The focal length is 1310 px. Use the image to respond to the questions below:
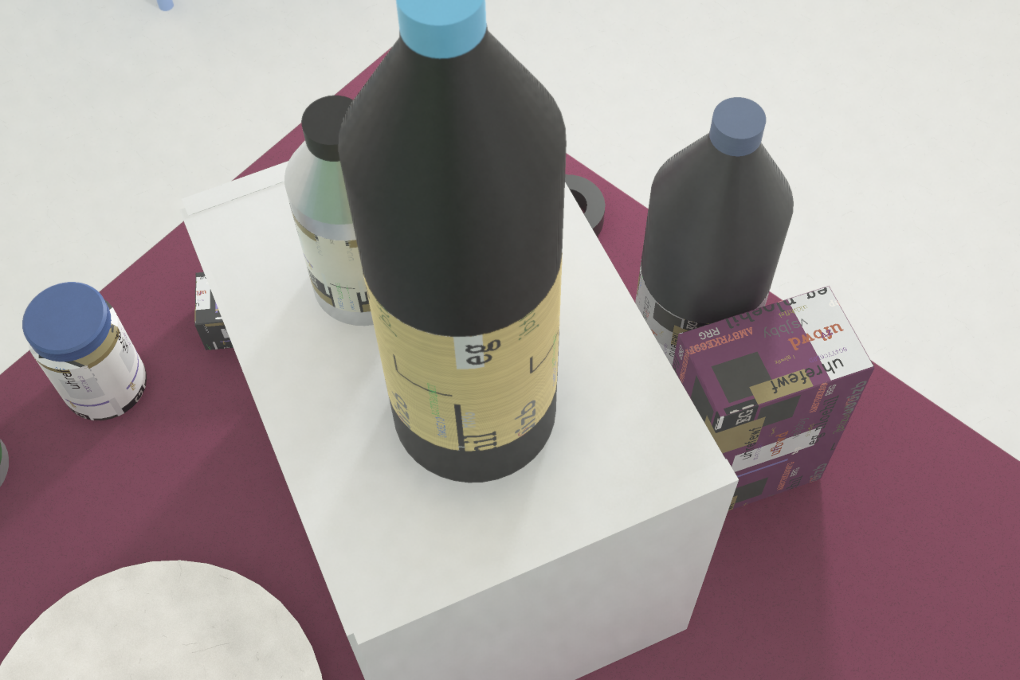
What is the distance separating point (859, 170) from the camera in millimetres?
2251

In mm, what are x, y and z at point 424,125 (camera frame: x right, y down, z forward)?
(-30, -76, 461)

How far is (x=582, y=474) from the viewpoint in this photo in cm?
68.7

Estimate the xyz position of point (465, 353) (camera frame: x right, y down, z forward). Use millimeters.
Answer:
(-19, 6, 563)

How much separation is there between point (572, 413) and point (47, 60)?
198.4cm

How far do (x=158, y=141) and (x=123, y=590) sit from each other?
1525 mm

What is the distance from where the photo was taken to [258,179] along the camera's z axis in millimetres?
784

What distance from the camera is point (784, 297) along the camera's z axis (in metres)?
2.128

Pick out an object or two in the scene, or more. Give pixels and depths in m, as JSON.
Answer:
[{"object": "jar", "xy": [84, 350], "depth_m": 0.911}]

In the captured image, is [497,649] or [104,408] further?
[104,408]

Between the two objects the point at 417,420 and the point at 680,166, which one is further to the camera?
the point at 680,166

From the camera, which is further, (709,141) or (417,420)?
(709,141)

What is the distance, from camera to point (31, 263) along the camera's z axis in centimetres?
217.9

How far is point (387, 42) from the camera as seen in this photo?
2.407 metres

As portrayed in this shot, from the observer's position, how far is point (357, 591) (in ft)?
2.158

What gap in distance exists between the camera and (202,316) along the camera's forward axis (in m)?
0.994

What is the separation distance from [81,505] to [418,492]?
389 mm

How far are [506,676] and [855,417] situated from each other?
35.1 cm
